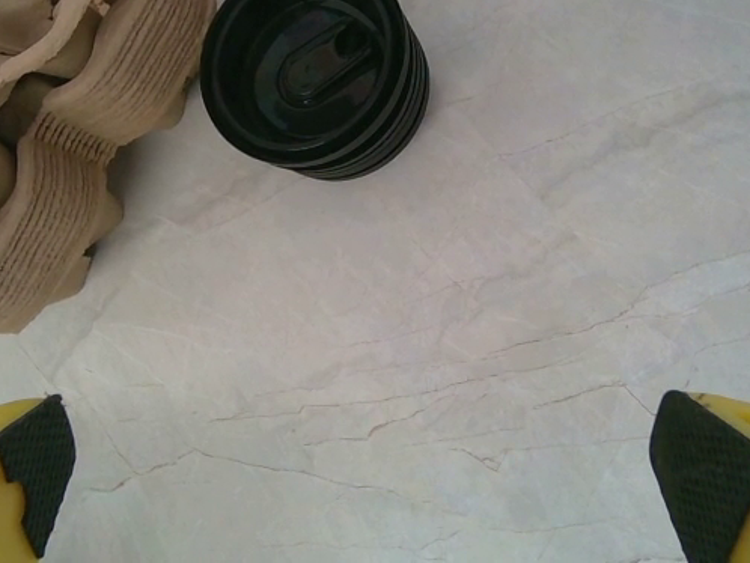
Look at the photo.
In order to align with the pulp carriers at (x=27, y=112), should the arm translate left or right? left
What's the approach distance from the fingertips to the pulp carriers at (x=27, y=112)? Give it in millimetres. 174 millimetres
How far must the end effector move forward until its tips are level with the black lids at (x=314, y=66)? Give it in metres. 0.186 metres
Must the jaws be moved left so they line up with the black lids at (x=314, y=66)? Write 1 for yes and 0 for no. 1
